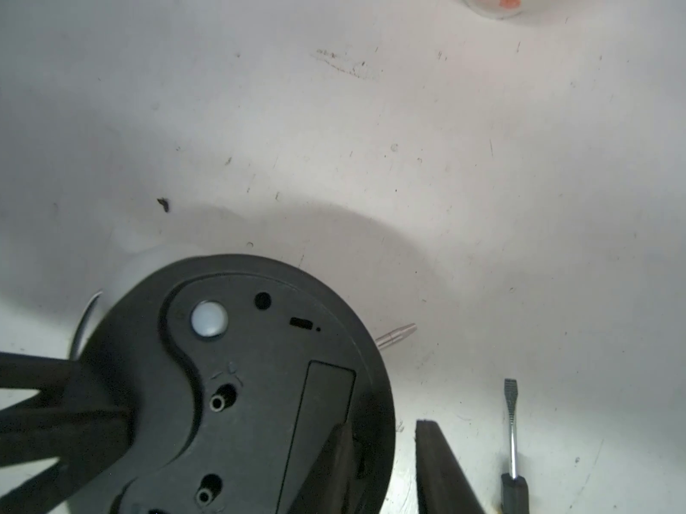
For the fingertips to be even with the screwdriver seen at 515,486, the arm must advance 20 millimeters.
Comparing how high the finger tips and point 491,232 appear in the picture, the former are lower.
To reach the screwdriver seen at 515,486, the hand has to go right.
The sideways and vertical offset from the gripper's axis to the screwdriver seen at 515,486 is 68 millimeters to the right and 63 millimeters down.
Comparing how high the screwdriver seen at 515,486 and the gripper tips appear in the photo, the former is lower.
